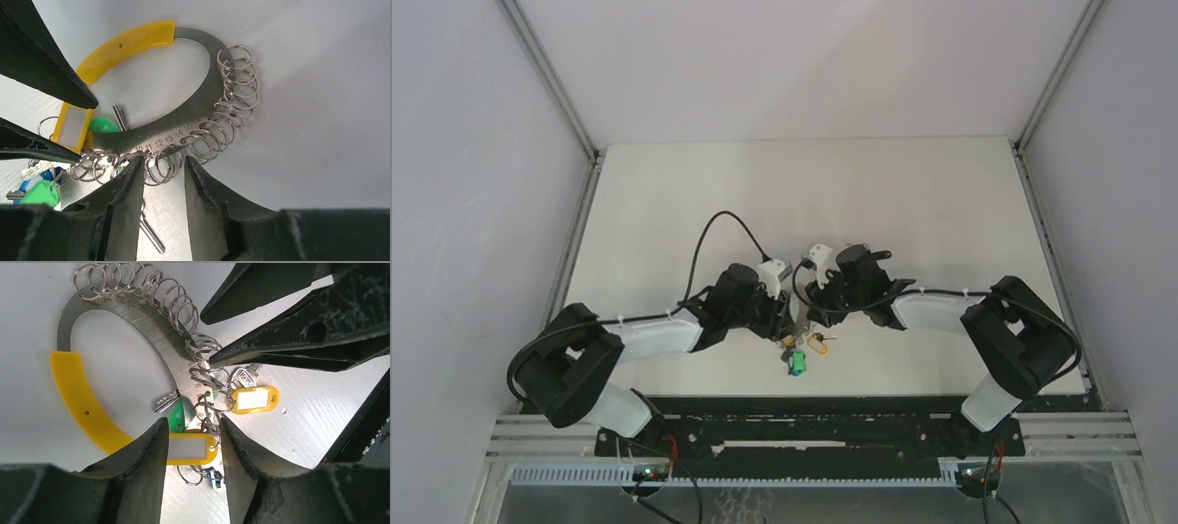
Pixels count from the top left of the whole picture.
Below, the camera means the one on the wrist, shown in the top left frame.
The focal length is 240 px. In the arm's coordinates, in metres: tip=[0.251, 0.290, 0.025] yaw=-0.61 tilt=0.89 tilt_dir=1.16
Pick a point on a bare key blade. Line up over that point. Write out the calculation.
Bare key blade: at (151, 232)
Spot straight below the gripper: (169, 156)
Gap right in the image ≈ -0.014 m
Gap up in the image ≈ -0.055 m
Image right, in the arm's axes = (cos(yaw), sin(yaw)) = (cos(-0.61), sin(-0.61)) = (0.820, -0.573)
Image up, in the arm's axes = (-sin(yaw), cos(yaw)) = (0.573, 0.820)
Move = gap right × image right + gap up × image up = -0.014 × (0.820, -0.573) + (-0.055) × (0.573, 0.820) = (-0.043, -0.037) m
Target = tip + move = (0.251, 0.290) + (-0.043, -0.037) = (0.208, 0.253) m
Length of the move = √((-0.043)² + (-0.037)²) = 0.057 m
Already lined up (within 0.02 m)? 0.057 ≥ 0.02, so no
